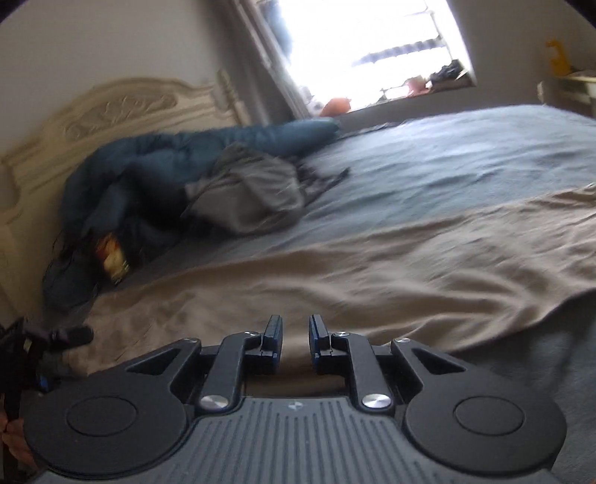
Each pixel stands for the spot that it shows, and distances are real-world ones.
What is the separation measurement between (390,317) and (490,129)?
0.752 meters

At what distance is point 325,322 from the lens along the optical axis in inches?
9.09

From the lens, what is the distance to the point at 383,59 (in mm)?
2030

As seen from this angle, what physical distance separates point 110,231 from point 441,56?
275.2 cm

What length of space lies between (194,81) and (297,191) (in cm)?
144.6

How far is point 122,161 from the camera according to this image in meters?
0.838

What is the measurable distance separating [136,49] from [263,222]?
4.962 ft

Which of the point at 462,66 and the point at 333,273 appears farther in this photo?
the point at 462,66

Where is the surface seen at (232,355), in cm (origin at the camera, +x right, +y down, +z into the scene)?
(-1.9, 2.9, 7.6)

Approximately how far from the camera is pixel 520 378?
4.58 inches

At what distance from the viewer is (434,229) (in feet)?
0.966

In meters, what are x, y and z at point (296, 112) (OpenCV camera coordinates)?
(-0.005, -1.082, 1.902)

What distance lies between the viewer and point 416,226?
12.07 inches

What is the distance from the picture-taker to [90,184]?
802 mm

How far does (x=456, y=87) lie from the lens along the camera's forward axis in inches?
59.05

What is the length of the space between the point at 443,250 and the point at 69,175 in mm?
1287

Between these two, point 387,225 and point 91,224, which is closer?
point 387,225

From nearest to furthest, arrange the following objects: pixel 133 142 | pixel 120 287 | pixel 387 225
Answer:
pixel 387 225
pixel 120 287
pixel 133 142

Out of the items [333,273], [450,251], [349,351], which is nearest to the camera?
[349,351]

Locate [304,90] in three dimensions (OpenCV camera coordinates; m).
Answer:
(0.063, -1.377, 2.011)

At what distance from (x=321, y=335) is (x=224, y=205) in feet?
1.884

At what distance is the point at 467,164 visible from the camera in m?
0.448

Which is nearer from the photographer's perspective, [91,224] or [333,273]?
[333,273]
